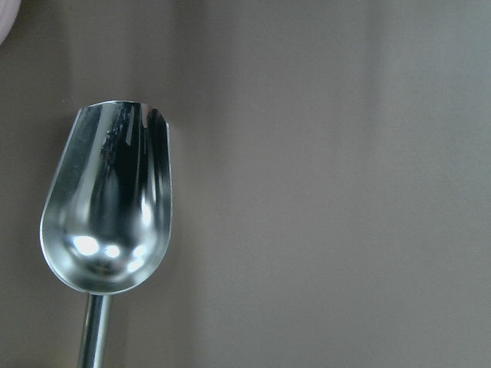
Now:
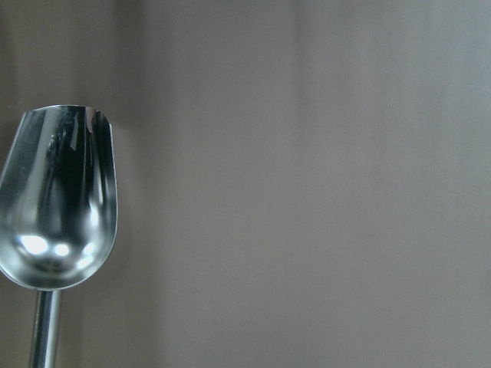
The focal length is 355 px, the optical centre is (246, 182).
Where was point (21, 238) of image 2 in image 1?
[73, 238]
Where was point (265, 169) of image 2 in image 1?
[326, 174]
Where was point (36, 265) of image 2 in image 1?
[87, 266]
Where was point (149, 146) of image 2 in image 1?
[203, 146]
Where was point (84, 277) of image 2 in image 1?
[135, 282]
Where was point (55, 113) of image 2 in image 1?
[110, 109]
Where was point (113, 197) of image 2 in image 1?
[167, 196]
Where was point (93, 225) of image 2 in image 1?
[145, 226]
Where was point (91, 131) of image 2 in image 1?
[146, 127]
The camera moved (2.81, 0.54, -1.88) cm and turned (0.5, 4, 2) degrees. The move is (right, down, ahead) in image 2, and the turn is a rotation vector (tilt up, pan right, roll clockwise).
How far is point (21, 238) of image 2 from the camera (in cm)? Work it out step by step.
In image 1: (73, 238)
Lens distortion: small
Corrected for the turn = (73, 238) rotated by (-0.5, -4, -2) degrees = (43, 250)
Parallax in x = 43 − 21 = 22 px
Pixels from centre = 43 − 246 = -203 px
Depth = (focal length × move right − pixels from centre × move ahead) ÷ parallax = (355 × 2.81 − (-203) × (-1.88)) ÷ 22 = (997.55 − 381.64) ÷ 22 = 615.91 ÷ 22 = 28.0 cm
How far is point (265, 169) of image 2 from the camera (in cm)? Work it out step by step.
In image 1: (326, 174)
Lens distortion: small
Corrected for the turn = (326, 174) rotated by (-0.5, -4, -2) degrees = (300, 175)
Parallax in x = 300 − 265 = 35 px
Pixels from centre = 300 − 246 = 54 px
Depth = (focal length × move right − pixels from centre × move ahead) ÷ parallax = (355 × 2.81 − 54 × (-1.88)) ÷ 35 = (997.55 − (-101.52)) ÷ 35 = 1099.07 ÷ 35 = 31.4 cm
